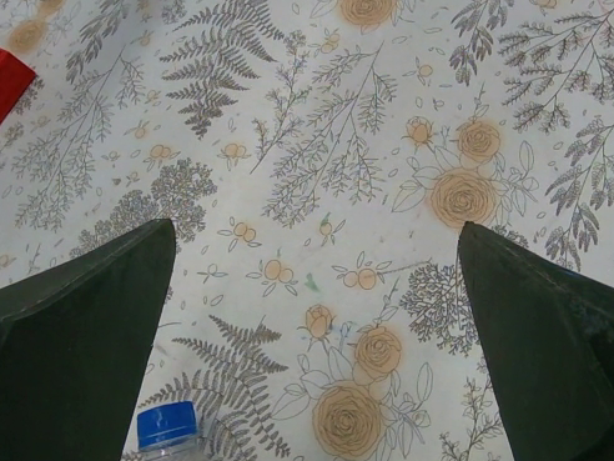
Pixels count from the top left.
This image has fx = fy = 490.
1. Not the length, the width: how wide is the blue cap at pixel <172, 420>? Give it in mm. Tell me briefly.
It's about 18 millimetres across.
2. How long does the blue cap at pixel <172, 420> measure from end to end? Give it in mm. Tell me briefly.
Looks like 29 millimetres.
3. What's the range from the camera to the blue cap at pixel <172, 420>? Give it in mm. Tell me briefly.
It's roughly 252 millimetres from the lens.
